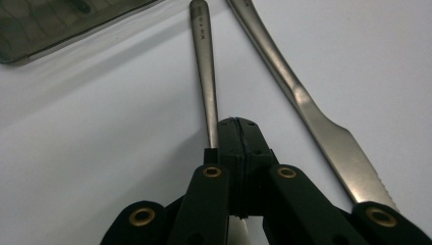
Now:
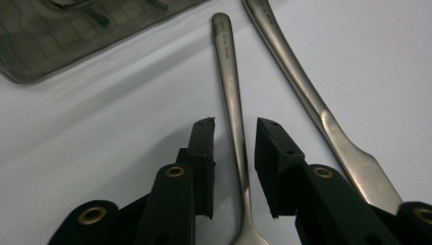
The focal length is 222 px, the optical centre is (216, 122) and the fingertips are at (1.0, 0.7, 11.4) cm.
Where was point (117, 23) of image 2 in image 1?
[98, 9]
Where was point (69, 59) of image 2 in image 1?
[52, 42]
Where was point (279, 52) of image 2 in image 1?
[254, 32]
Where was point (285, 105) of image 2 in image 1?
[259, 83]
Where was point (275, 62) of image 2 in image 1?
[250, 42]
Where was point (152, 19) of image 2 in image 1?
[132, 5]
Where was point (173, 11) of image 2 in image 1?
out of view
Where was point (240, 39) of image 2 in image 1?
[217, 22]
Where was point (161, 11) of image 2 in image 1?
out of view
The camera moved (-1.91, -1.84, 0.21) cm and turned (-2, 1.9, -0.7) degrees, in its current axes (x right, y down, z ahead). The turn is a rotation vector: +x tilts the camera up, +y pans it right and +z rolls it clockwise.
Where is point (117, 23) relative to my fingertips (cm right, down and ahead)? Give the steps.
In image 1: (98, 9)
Lens distortion: small
Without the rotation = (98, 9) rotated by (2, -1.9, 0.7) degrees = (88, -5)
Disparity in x = 88 - 117 = -29 px
Pixels from centre = 88 - 216 = -128 px
Depth = (focal length × move right - pixels from centre × move ahead) / disparity = (222 × (-1.91) - (-128) × 0.21) / (-29) = (-424.02 - (-26.88)) / (-29) = -397.14 / (-29) = 13.7 cm
Right of the camera = (x - centre x) × depth / focal length = (117 - 216) × 13.7 / 222 = -6.1 cm
Down from the camera = (y - centre y) × depth / focal length = (23 - 122) × 13.7 / 222 = -6.1 cm
From the fingertips = (right, down, depth) - fingertips = (-6.1, -6.1, 13.7) - (1.0, 0.7, 11.4) = (-7.1, -6.8, 2.3) cm
Between the fingers? no
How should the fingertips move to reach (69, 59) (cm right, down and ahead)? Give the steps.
In image 1: (52, 42)
Lens distortion: small
Without the rotation = (52, 42) rotated by (2, -1.9, 0.7) degrees = (39, 29)
Disparity in x = 39 - 69 = -30 px
Pixels from centre = 39 - 216 = -177 px
Depth = (focal length × move right - pixels from centre × move ahead) / disparity = (222 × (-1.91) - (-177) × 0.21) / (-30) = (-424.02 - (-37.17)) / (-30) = -386.85 / (-30) = 12.9 cm
Right of the camera = (x - centre x) × depth / focal length = (69 - 216) × 12.9 / 222 = -8.5 cm
Down from the camera = (y - centre y) × depth / focal length = (59 - 122) × 12.9 / 222 = -3.7 cm
From the fingertips = (right, down, depth) - fingertips = (-8.5, -3.7, 12.9) - (1.0, 0.7, 11.4) = (-9.5, -4.4, 1.5) cm
Between the fingers? no
